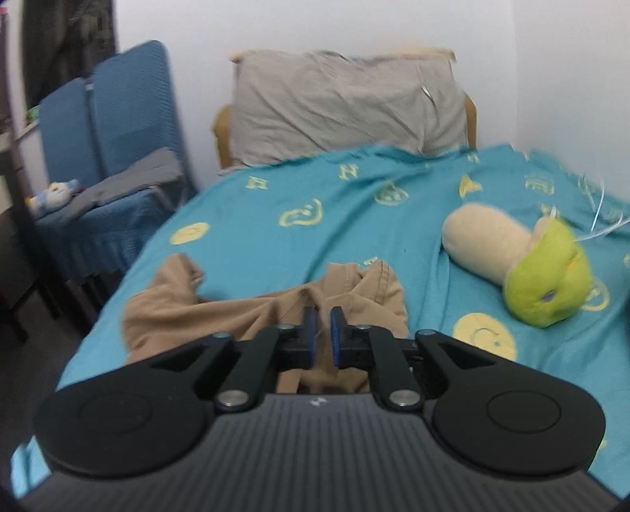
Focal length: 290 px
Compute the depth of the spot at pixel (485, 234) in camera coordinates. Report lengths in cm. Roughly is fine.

Roughly 28 cm.

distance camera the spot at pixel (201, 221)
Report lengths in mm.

Roughly 493 mm.

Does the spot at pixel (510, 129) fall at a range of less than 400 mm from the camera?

No.

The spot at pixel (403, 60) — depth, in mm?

Roughly 715 mm.

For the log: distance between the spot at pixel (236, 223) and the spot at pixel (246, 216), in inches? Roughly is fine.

Roughly 1 in.

